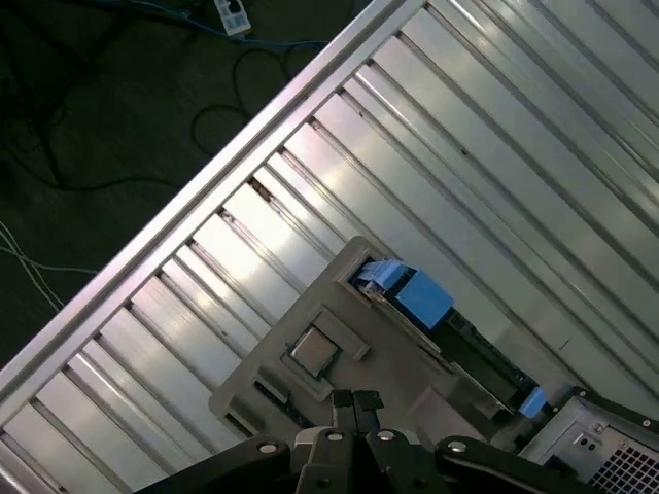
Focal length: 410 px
Could you estimate how far point [339, 451] is from the camera?
Answer: Around 10.6cm.
Could you estimate how far the grey tray at pixel [397, 376] is from the camera?
Answer: Around 36.9cm.
Could you estimate how far the disk at pixel [421, 297] is from the camera?
Answer: Around 22.0cm.
Could you estimate how far the chip at pixel [315, 352] is from the camera?
Answer: Around 35.9cm.
Could you estimate how far point [123, 155] is from the camera?
Answer: Around 120.5cm.
Could you estimate how far point [127, 359] is from the camera?
Answer: Around 37.2cm.
Find the depth of point [163, 147].
Answer: Around 121.3cm.
Tell me the distance between the chip at pixel [315, 352] and point [142, 137].
Answer: Around 109.5cm.
